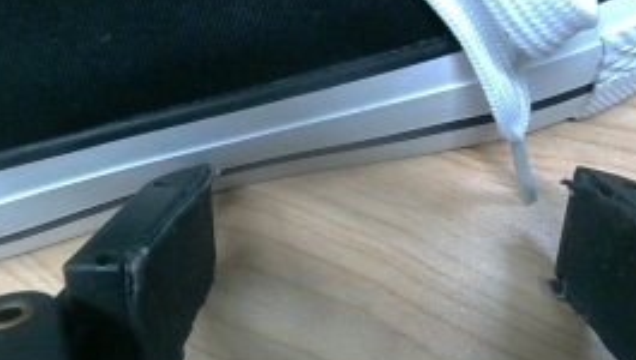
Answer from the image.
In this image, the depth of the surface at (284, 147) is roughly 4 inches.
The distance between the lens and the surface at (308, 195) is 5 inches.
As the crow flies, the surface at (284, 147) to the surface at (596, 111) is 3 inches.
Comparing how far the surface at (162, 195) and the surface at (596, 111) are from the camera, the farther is the surface at (596, 111).
